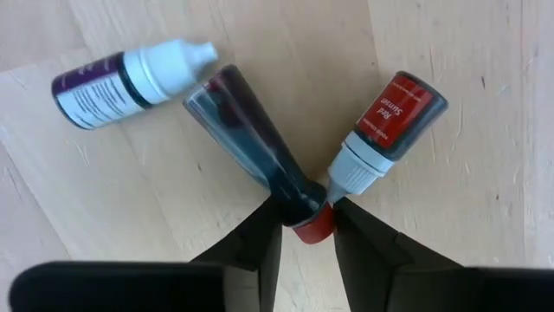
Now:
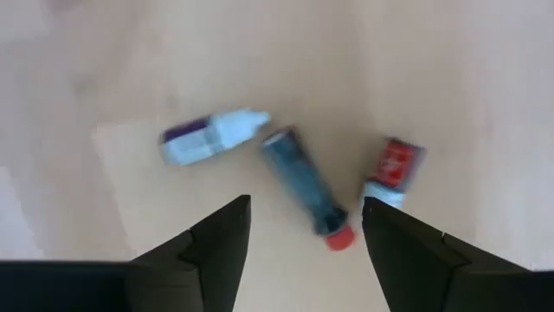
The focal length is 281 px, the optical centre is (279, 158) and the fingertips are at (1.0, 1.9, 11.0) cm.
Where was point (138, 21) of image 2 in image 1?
out of view
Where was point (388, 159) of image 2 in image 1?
[386, 103]
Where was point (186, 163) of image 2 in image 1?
[98, 123]
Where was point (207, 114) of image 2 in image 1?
[119, 52]
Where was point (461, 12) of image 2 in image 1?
out of view
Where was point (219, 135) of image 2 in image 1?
[136, 80]
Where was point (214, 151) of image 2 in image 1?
[134, 105]
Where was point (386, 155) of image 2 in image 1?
[385, 97]
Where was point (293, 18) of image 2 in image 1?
out of view
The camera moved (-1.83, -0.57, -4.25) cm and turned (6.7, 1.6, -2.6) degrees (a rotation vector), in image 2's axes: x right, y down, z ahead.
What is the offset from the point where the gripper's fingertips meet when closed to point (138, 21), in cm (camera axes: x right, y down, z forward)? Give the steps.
Same point in image 1: out of view, so can't triangulate
Estimated depth ≈ 13.5 cm
Right of the camera = (x - centre x) * depth / focal length = (138 - 279) * 13.5 / 281 = -6.8 cm
Down from the camera = (y - centre y) * depth / focal length = (21 - 158) * 13.5 / 281 = -6.6 cm
From the fingertips = (right, down, depth) - fingertips = (-6.8, -6.6, 13.5) - (1.0, 1.9, 11.0) = (-7.8, -8.5, 2.5) cm
Would closing now pinch that exact spot? no
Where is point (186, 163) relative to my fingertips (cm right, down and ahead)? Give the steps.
Same point in image 1: (98, 123)
Lens distortion: small
Without the rotation = (98, 123) rotated by (-6.7, -1.6, 2.6) degrees = (90, 147)
Disparity in x = 90 - 186 = -96 px
Pixels from centre = 90 - 279 = -189 px
Depth = (focal length * move right - pixels from centre * move ahead) / disparity = (281 * (-1.83) - (-189) * (-4.25)) / (-96) = (-514.23 - 803.25) / (-96) = -1317.48 / (-96) = 13.7 cm
Right of the camera = (x - centre x) * depth / focal length = (186 - 279) * 13.7 / 281 = -4.5 cm
Down from the camera = (y - centre y) * depth / focal length = (163 - 158) * 13.7 / 281 = 0.2 cm
From the fingertips = (right, down, depth) - fingertips = (-4.5, 0.2, 13.7) - (1.0, 1.9, 11.0) = (-5.5, -1.7, 2.7) cm
Would closing now pinch that exact spot? no
